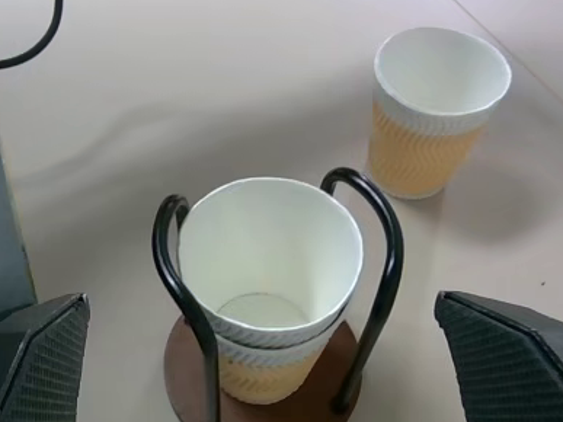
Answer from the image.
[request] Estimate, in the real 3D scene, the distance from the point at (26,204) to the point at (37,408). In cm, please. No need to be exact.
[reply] 33 centimetres
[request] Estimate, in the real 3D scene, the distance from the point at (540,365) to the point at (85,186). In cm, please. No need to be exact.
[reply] 34 centimetres
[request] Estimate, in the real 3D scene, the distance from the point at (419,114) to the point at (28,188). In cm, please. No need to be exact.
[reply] 25 centimetres
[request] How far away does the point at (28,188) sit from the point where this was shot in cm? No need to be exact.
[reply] 37 centimetres
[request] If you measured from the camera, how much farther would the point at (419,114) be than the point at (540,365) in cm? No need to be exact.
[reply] 25 centimetres
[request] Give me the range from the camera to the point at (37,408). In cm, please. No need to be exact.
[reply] 7 centimetres
